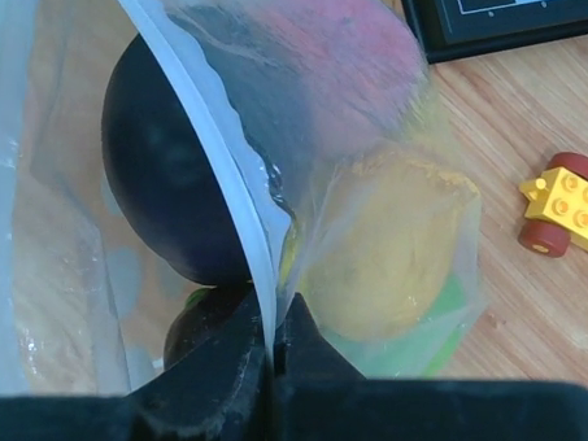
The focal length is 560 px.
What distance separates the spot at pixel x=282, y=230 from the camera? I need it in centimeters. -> Depth: 11.2 centimeters.
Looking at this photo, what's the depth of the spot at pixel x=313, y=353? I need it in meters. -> It's roughly 0.097 meters from the lens.
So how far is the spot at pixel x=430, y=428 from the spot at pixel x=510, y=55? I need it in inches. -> I get 14.7 inches.
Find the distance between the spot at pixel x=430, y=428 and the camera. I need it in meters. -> About 0.032 meters from the camera.
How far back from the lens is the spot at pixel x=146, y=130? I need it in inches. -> 6.7 inches, roughly.
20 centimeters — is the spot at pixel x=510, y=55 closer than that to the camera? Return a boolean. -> False
